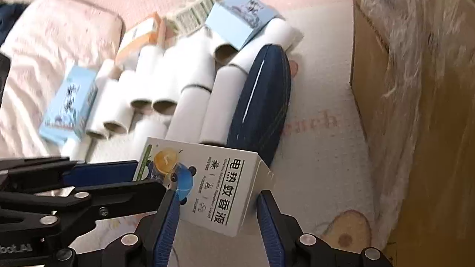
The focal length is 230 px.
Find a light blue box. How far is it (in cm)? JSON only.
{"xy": [237, 18], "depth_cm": 24.6}
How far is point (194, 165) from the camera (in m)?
0.131
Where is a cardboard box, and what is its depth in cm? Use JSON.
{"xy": [221, 183], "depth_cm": 11.9}
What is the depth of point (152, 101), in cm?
30.2
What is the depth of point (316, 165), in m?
0.212
